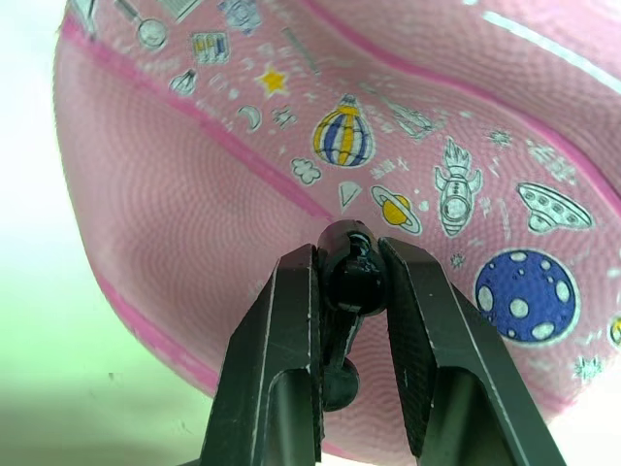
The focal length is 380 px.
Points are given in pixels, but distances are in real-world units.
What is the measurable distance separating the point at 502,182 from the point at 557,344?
0.041m

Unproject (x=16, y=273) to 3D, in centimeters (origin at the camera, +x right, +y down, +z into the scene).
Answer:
(-11.9, 1.7, 15.1)

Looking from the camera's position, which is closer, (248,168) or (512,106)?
(512,106)

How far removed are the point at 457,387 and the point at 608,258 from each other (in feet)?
0.167

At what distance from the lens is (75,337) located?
0.152m

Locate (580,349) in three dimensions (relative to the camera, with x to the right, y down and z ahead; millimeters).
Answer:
(64, 28, 88)

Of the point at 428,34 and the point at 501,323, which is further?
the point at 501,323

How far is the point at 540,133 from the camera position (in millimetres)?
81

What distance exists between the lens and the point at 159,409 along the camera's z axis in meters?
0.156

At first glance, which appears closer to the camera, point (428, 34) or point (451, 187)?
point (428, 34)

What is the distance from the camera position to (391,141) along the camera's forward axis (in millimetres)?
108

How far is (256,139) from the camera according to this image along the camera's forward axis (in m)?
0.115

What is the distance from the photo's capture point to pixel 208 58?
0.343 feet

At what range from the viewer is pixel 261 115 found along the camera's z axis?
11.2 cm

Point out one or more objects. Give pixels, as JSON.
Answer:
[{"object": "needle", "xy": [349, 278]}]

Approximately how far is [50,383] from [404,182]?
0.153 meters

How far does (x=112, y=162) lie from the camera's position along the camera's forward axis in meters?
0.104

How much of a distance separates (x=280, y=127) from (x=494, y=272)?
7.2 centimetres
